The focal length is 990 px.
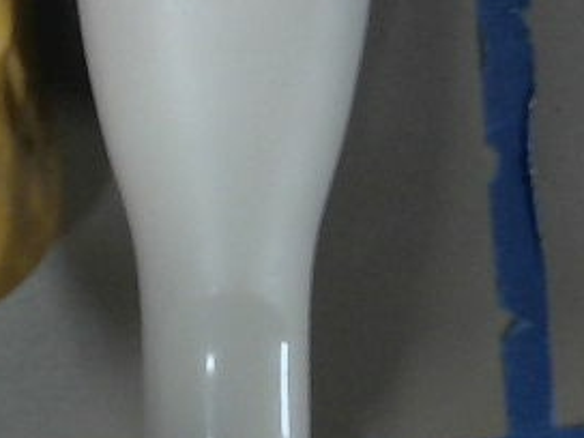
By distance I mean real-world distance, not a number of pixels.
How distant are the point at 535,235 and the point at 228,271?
0.316ft

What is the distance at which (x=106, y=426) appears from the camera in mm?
196

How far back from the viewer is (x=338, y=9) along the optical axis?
0.12m

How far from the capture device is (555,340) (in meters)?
0.21

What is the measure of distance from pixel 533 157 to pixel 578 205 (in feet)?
0.05

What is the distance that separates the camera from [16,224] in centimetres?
14.2

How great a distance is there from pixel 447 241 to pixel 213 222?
8.7 centimetres

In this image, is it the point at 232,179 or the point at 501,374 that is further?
the point at 501,374

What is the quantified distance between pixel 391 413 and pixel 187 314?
9.3cm

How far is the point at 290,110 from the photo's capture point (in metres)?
0.12

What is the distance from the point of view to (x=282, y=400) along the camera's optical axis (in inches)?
5.02

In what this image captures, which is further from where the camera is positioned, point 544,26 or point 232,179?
point 544,26

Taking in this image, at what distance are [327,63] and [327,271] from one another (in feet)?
0.26

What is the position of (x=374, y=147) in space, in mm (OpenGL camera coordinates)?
(15, 14, -191)

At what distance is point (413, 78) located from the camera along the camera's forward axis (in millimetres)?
189

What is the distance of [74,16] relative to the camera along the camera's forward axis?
0.17 m

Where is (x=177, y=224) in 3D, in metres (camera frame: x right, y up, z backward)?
(-0.014, -0.001, -0.123)

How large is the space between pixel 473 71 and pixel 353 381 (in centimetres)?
6.5

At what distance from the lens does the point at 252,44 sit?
0.12 m

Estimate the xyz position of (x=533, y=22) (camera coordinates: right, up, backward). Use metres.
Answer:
(0.044, 0.036, -0.190)
